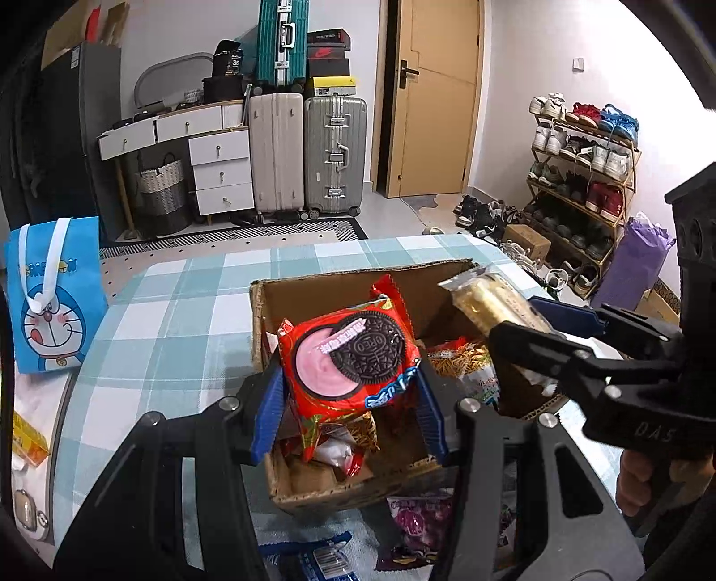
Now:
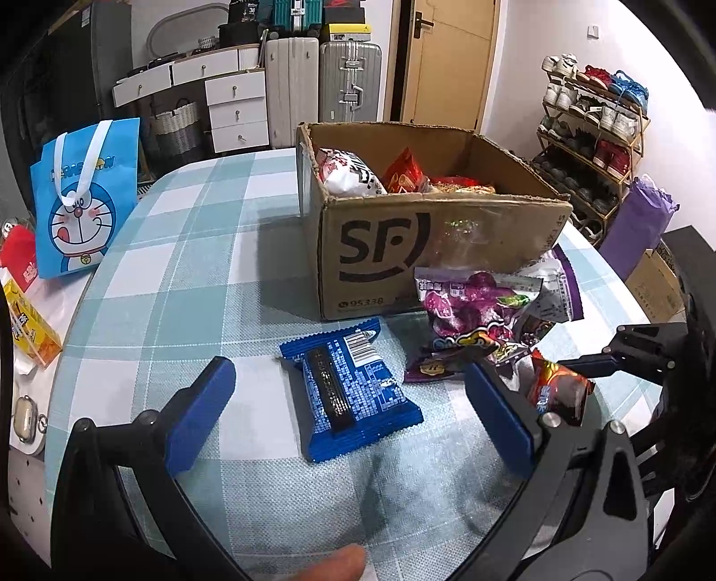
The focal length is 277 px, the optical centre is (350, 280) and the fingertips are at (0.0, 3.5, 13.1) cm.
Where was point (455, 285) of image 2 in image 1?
[431, 502]
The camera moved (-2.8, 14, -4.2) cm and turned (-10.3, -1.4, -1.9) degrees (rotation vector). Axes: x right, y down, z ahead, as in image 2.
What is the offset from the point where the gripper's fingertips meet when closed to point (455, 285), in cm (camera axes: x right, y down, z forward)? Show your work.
Match in image 1: (431, 502)
Lens distortion: too large to triangulate
Depth ≈ 22.7 cm
Right of the camera ≈ 9.1 cm
Down from the camera ≈ 0.5 cm
Offset = (right, down, depth) - fingertips = (9.1, 0.5, 22.7) - (0.0, 3.5, 13.1) = (9.1, -3.0, 9.6) cm
Between the fingers? no
